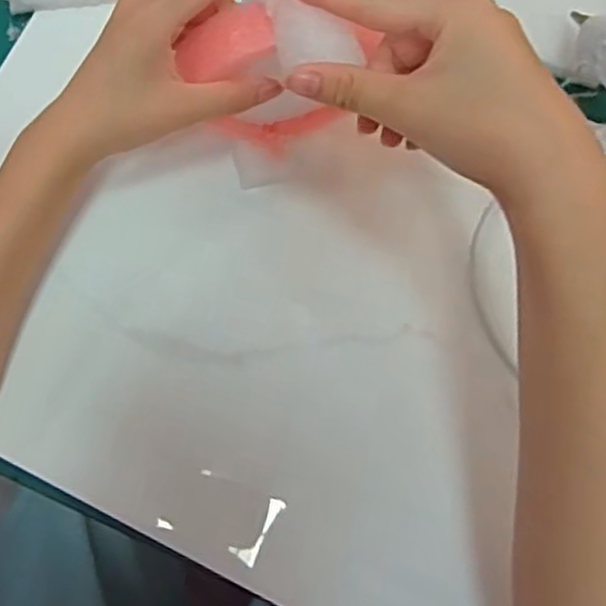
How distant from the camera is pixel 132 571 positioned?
55.7cm

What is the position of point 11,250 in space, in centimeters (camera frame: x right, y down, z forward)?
(-13.6, -2.4, 31.9)

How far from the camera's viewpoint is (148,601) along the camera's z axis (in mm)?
559

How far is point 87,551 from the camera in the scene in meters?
0.530

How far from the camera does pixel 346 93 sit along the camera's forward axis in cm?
28.3

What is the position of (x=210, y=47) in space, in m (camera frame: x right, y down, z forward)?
(-0.043, -0.119, 0.321)

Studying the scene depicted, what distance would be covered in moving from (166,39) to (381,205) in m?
0.166

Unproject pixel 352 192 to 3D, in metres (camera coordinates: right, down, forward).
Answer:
(0.025, -0.065, 0.420)

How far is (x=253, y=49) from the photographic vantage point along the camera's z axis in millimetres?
310

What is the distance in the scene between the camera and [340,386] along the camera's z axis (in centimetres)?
38.7

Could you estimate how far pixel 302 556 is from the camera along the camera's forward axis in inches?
14.44

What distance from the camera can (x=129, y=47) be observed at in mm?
304

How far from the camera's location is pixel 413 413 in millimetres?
389
